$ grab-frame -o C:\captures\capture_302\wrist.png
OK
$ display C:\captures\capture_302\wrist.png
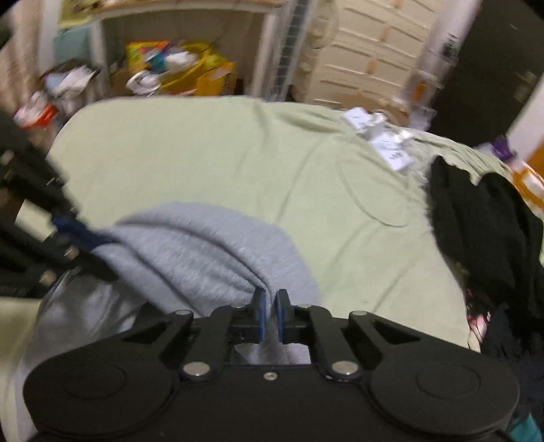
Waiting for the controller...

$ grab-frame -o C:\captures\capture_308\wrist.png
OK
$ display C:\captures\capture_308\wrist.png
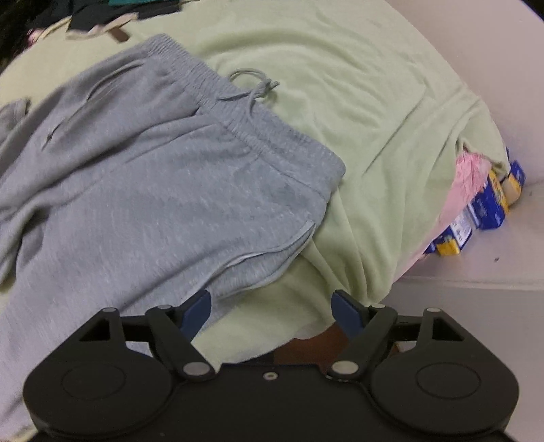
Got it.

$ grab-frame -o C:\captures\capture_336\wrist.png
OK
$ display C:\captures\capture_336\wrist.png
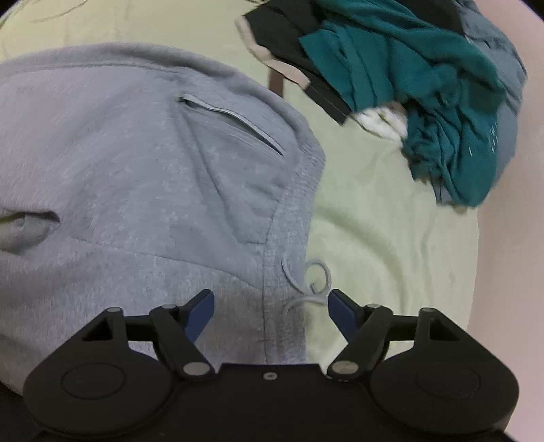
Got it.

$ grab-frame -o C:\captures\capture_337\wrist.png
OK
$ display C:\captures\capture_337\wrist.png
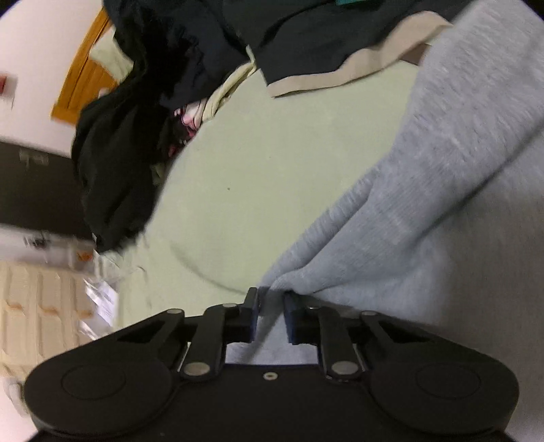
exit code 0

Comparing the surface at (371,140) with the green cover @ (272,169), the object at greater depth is the green cover @ (272,169).
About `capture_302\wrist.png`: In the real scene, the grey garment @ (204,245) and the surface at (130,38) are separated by 153 cm, point to point.
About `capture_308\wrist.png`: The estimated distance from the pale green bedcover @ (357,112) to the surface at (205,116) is 21 cm.
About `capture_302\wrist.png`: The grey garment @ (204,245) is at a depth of 15 cm.
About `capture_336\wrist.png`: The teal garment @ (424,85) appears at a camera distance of 33 cm.
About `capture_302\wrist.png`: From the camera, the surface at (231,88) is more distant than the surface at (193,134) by 69 cm.
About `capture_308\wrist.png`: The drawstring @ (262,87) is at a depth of 29 cm.
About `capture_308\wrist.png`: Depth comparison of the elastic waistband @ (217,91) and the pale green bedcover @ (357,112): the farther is the pale green bedcover.
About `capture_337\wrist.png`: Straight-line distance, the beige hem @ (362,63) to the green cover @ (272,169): 11 cm.
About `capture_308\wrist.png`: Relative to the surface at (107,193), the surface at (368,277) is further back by 7 cm.
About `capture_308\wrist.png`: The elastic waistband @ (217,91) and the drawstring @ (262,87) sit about 6 cm from each other.
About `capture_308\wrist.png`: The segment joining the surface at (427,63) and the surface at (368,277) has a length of 48 cm.
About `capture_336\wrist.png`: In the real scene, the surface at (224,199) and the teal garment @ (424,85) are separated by 39 cm, point to point.
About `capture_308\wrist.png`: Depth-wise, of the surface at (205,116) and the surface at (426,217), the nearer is the surface at (205,116).
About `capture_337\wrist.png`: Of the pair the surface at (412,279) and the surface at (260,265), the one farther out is the surface at (260,265).
